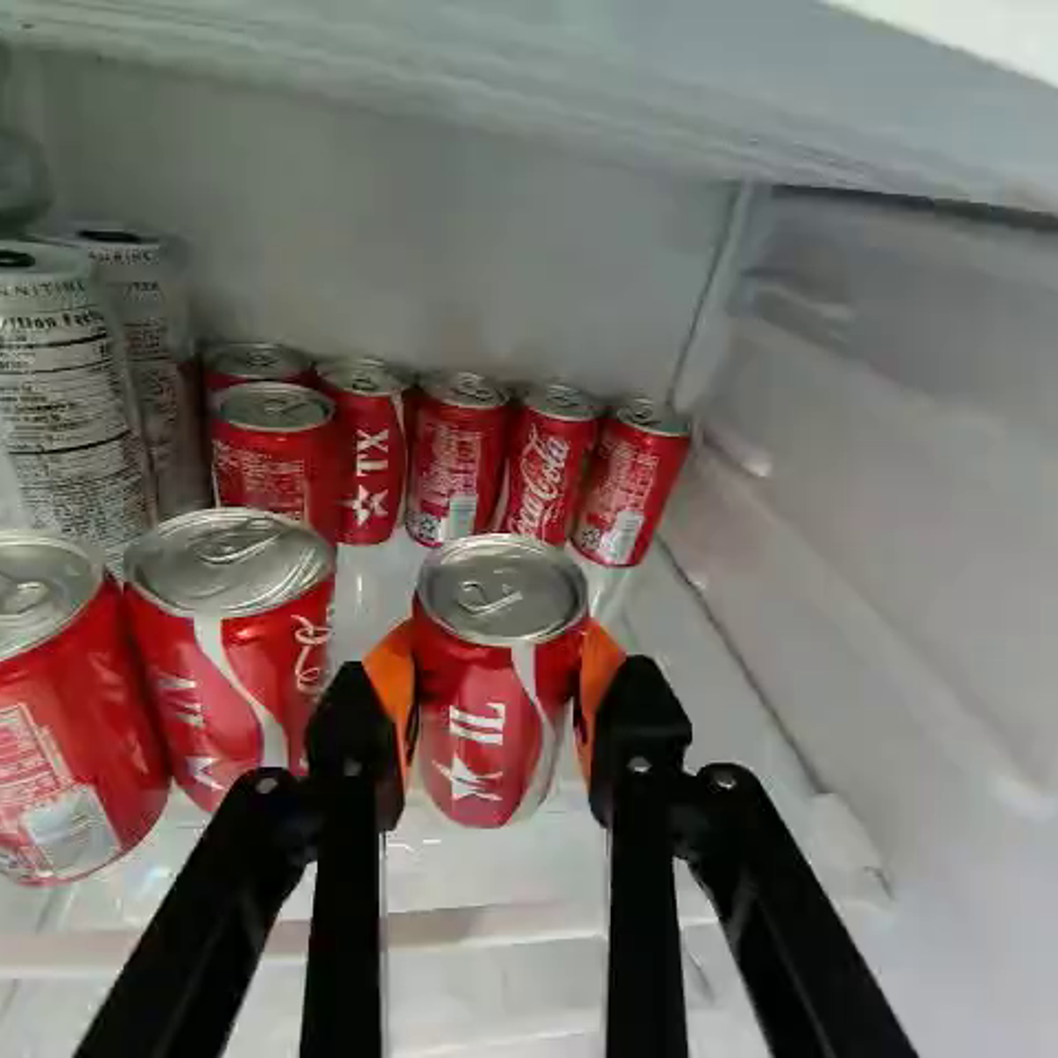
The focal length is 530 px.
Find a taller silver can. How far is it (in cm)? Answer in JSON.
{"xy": [7, 320], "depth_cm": 17.4}
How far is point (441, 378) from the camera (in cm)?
31.8
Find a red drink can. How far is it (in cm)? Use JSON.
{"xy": [483, 640], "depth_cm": 13.3}
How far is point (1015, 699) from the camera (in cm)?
17.4
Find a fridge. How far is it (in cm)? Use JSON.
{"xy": [856, 230], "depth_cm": 24.2}
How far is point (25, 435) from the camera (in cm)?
19.1
